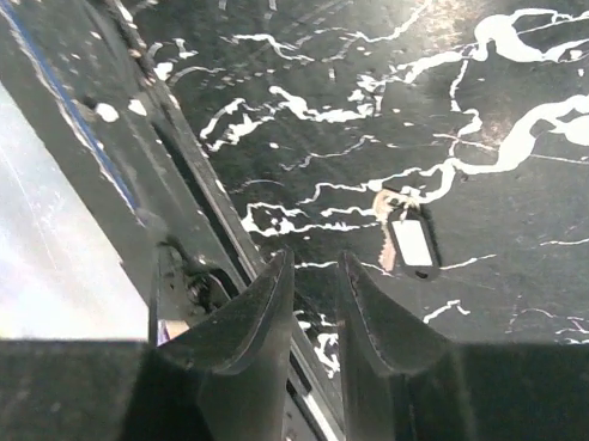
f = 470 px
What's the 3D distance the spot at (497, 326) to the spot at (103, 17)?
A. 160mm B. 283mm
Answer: B
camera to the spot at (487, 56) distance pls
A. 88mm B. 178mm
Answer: B
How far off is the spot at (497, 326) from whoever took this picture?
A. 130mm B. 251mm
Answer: B
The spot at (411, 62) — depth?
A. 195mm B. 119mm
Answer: A
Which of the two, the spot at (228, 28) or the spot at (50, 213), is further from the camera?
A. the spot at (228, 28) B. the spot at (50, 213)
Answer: B
